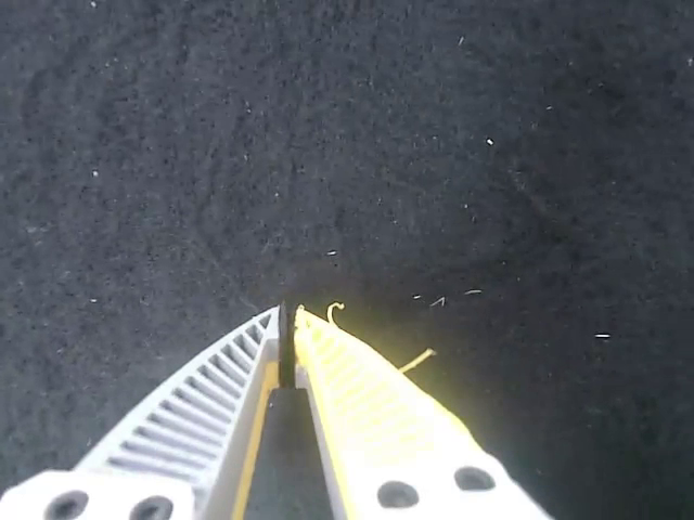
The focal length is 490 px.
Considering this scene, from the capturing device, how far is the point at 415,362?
0.129 m

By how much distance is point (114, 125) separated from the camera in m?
0.134

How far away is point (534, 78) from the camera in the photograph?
134mm

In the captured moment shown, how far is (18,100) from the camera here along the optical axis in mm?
135

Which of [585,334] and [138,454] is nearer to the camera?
[138,454]

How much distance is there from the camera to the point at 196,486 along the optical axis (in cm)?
7.3

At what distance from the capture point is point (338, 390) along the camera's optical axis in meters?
0.096

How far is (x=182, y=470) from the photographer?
0.077m

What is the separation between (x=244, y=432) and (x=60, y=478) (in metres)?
0.031

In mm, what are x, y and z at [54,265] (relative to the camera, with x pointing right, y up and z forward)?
(-75, -4, 133)

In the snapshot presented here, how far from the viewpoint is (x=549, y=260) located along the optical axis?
5.12 inches

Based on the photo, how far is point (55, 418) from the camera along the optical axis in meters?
0.130

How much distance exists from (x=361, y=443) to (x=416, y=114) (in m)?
0.088

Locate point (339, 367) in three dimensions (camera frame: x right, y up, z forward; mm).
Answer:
(1, -24, 102)

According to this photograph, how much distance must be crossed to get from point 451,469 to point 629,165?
0.326 feet

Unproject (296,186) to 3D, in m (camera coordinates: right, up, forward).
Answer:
(-0.010, 0.018, 0.132)

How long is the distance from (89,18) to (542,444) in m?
0.166

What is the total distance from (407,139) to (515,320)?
5.6cm

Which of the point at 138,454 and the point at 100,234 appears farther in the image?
the point at 100,234

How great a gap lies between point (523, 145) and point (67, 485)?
124mm
